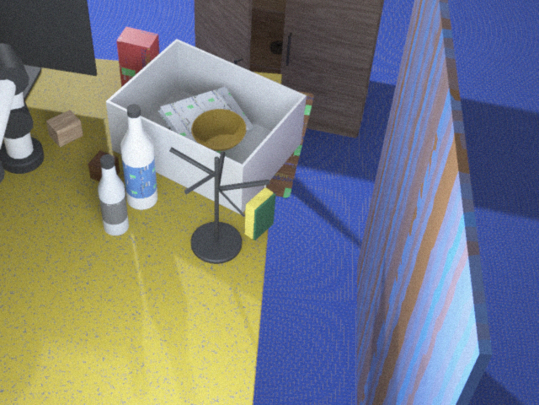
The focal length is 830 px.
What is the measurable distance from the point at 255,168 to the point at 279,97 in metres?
0.246

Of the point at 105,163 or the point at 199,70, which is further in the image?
the point at 199,70

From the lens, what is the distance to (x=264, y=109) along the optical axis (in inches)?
86.67

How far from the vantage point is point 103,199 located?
1.893 m

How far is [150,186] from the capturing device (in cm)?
199.4

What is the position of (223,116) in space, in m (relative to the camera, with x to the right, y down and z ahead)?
(-0.116, -0.219, 2.099)

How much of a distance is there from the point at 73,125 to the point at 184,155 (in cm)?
48.9

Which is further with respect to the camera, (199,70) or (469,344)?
(199,70)

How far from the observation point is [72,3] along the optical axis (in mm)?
2076

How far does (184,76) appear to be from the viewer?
2289mm

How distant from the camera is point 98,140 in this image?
2.191 m

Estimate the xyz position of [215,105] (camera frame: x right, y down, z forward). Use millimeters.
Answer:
(-141, -250, 2150)

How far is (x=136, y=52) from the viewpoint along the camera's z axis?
2215mm

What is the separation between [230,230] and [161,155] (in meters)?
0.265

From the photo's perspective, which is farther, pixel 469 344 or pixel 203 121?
pixel 203 121

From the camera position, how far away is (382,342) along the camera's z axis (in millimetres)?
2249

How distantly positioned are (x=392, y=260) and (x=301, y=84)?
1352 mm
